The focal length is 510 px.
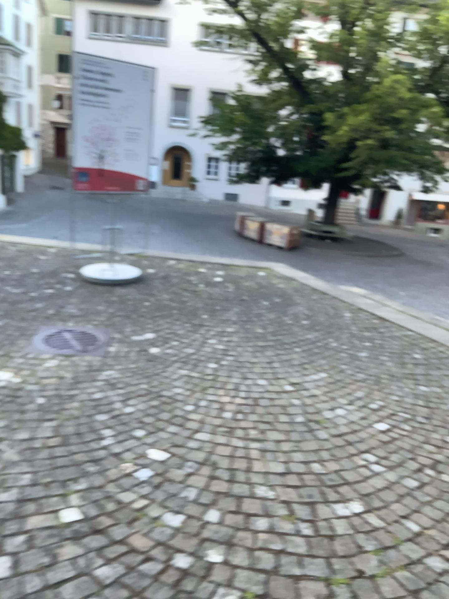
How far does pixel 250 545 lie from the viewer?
1845 mm

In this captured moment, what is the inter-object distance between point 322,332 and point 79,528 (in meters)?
3.06

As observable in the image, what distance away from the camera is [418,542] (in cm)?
198

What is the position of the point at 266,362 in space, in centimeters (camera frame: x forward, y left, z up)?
(373, -32, -51)

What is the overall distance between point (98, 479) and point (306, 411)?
1332 millimetres

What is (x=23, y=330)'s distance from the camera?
399cm

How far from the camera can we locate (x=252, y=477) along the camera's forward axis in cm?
228

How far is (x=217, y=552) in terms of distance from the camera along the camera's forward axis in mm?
1791

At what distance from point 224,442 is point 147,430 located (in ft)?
1.34

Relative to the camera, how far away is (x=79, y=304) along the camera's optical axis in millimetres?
4711

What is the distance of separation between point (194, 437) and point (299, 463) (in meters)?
0.55

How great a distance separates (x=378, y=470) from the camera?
95.8 inches

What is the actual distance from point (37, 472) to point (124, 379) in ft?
3.72

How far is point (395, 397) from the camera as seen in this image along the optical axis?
3.30 metres

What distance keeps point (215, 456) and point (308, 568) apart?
2.51 feet

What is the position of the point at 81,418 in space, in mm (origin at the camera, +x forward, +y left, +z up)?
(2693, 755, -671)

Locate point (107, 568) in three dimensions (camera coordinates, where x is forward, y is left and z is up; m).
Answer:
(1.68, 0.38, -0.91)

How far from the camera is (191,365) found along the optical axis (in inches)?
141
